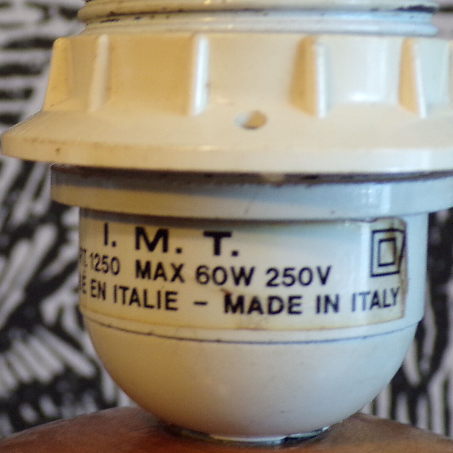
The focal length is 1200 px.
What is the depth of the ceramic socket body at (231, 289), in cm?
13.8
